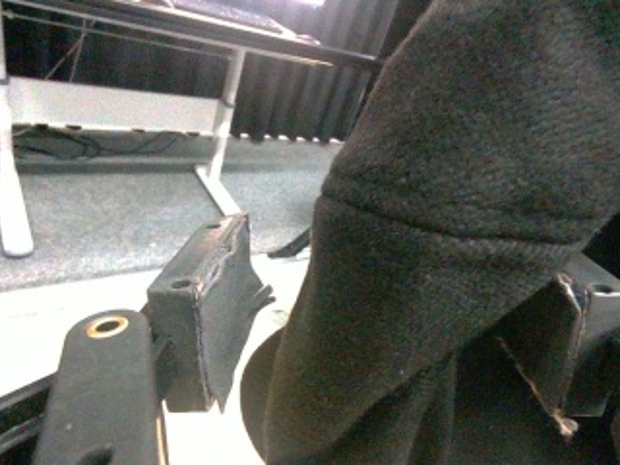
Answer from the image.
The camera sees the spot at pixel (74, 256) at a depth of 1.33 m.
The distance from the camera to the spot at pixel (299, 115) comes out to 2.43 m.
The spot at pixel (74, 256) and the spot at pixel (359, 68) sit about 1.04 m from each other.
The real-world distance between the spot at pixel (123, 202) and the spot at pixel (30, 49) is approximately 0.62 m.
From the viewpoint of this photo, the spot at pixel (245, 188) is 1.99 m away.
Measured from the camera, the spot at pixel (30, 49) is 1.54 m away.
